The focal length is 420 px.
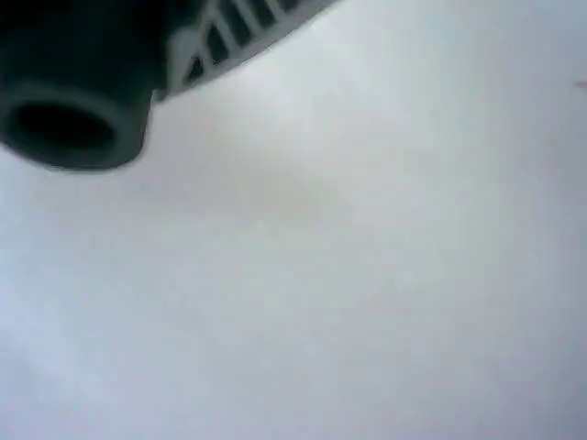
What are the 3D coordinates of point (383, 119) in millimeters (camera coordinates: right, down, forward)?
(32, -31, 138)

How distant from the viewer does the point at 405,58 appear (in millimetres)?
128

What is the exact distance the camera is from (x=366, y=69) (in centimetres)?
13.0

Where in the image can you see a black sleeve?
(71, 114)

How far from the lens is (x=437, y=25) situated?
0.122 m

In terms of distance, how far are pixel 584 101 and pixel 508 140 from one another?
2.5 cm

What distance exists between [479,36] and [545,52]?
0.021 metres

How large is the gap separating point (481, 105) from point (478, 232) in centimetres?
4.9

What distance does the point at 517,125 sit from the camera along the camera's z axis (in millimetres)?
136

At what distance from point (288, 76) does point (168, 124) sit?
44 mm

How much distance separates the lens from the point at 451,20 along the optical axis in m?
0.122

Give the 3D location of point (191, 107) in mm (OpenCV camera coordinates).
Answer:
(-32, -35, 138)

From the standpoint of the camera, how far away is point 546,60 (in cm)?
12.6

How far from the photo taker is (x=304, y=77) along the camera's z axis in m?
0.132

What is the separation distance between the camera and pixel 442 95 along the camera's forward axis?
0.435ft
